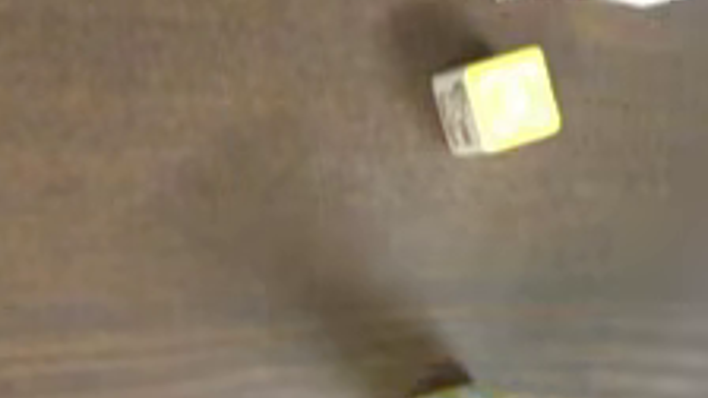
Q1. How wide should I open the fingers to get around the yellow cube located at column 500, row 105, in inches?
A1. roughly 1.5 in

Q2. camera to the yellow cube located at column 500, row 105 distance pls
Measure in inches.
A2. roughly 14.0 in

